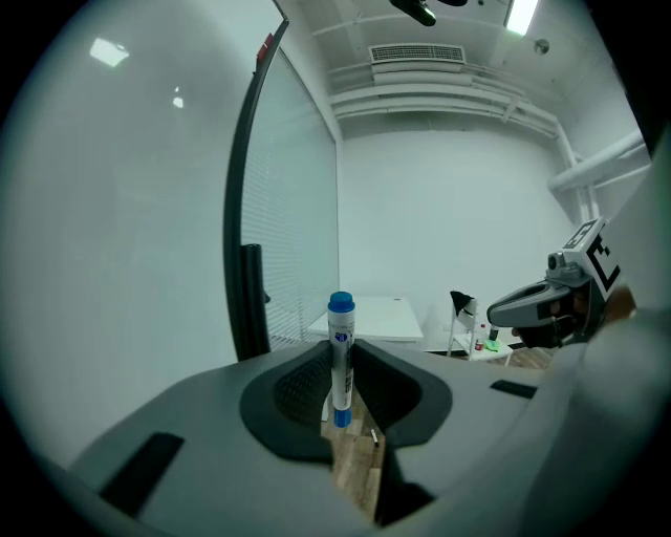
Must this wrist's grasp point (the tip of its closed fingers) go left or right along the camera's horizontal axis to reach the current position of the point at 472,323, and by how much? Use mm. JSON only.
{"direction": "right", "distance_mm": 906}

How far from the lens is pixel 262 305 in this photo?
156 millimetres

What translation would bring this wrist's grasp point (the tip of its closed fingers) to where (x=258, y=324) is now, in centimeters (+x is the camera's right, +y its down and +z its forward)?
(-9.1, 0.7, 4.0)

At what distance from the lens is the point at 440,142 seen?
1333mm

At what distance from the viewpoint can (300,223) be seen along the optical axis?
0.812 metres

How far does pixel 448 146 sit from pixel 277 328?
91.29 inches

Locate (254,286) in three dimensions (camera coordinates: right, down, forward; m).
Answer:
(-0.084, 0.021, 0.149)

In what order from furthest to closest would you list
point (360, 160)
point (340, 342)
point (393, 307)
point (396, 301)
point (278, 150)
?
point (360, 160) > point (396, 301) > point (393, 307) > point (278, 150) > point (340, 342)

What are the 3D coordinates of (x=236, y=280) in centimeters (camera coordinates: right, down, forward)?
(-9.6, 1.3, 13.5)

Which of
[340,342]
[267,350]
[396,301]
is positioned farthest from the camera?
[396,301]

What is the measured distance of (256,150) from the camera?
472mm

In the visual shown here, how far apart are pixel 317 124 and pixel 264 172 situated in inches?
34.18

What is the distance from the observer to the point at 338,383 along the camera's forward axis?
0.105 metres

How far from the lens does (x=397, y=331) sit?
751 mm

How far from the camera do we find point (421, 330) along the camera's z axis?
4.874 ft

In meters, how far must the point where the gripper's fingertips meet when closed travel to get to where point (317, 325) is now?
0.838

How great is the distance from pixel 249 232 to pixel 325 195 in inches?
32.60

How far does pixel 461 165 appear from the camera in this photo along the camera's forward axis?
1.290 metres

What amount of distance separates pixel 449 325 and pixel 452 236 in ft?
3.053

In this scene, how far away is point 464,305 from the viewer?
3.073ft

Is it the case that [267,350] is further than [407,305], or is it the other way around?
[407,305]

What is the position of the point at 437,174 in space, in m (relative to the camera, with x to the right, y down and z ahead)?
(1.055, -0.972, 1.371)

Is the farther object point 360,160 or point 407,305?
point 360,160

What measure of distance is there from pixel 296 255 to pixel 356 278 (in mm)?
919

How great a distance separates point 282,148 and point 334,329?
84.1 centimetres

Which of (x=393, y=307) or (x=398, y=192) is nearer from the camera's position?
(x=393, y=307)

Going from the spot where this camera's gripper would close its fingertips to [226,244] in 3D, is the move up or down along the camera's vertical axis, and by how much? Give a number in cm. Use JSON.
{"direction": "up", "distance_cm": 7.3}
